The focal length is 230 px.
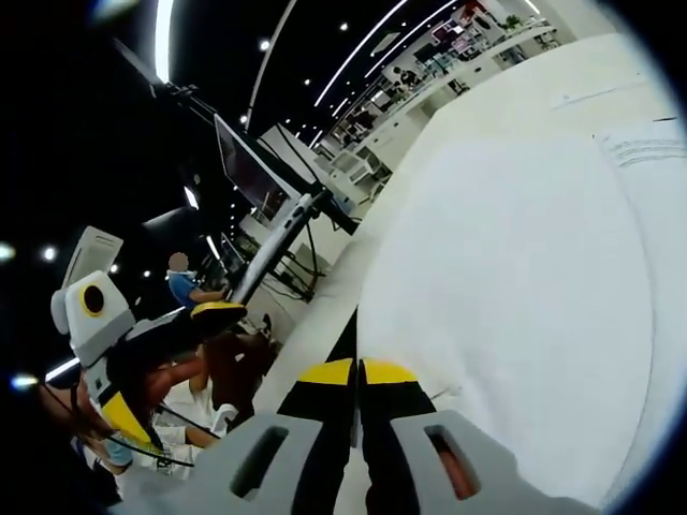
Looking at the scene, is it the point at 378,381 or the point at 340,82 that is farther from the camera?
the point at 340,82

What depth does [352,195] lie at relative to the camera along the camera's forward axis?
11.461 feet

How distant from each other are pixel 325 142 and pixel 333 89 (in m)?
1.42

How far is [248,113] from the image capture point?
9.768ft

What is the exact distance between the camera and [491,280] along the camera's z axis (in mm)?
146

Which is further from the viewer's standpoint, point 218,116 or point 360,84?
point 360,84

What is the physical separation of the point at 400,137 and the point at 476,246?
2500mm

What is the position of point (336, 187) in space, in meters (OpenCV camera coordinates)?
(-0.269, -1.333, 3.840)

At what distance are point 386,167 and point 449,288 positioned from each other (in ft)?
10.23

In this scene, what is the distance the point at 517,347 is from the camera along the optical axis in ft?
0.32

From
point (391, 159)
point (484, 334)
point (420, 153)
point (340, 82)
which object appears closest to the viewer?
point (484, 334)

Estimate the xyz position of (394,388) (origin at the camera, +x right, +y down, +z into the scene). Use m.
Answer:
(0.017, 0.051, 0.080)

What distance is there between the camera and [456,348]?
0.14m

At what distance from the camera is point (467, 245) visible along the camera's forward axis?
19.2 cm

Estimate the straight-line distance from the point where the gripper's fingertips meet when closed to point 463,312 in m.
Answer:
0.09

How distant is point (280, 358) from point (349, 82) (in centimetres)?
593.4

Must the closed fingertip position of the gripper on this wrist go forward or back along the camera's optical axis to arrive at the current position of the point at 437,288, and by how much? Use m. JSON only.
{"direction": "forward", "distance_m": 0.065}

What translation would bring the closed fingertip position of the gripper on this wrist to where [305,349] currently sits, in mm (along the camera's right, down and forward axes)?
(-74, 68, 194)

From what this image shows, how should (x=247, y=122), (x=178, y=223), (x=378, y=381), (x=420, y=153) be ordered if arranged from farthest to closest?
(x=247, y=122) > (x=178, y=223) > (x=420, y=153) > (x=378, y=381)

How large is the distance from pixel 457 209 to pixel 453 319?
14.4 centimetres

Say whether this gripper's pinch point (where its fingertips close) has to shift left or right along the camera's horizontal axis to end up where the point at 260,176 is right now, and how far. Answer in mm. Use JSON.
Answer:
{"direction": "left", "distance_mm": 178}

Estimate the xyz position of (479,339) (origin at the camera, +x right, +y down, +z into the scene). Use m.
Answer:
(0.082, 0.049, 0.123)

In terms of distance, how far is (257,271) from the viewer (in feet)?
1.18

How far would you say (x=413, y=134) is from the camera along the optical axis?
210.1cm

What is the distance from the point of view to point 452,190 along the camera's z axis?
0.28 meters

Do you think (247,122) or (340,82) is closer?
(247,122)

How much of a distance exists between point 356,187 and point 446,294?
10.945 ft
